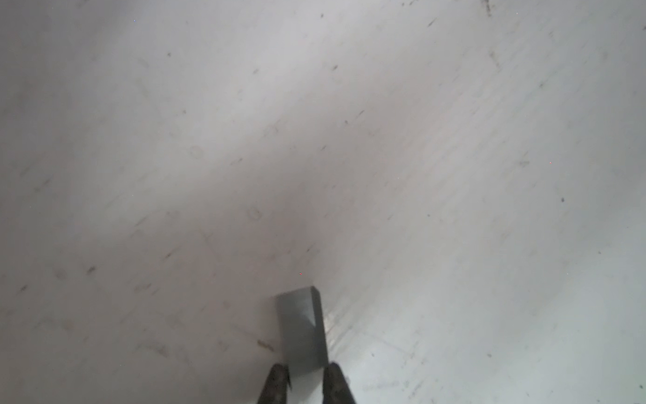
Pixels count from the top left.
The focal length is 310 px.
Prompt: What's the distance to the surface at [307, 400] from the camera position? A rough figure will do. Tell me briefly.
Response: Somewhere near 10cm.

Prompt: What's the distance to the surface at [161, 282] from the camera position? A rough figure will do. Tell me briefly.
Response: Somewhere near 8cm.

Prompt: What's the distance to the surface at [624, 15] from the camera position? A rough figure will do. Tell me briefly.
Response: Somewhere near 12cm.

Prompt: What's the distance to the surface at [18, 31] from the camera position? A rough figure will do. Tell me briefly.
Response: Somewhere near 7cm.

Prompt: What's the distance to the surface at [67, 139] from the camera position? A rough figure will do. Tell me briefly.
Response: Somewhere near 7cm.

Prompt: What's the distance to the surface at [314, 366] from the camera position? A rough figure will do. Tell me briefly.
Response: Somewhere near 10cm.

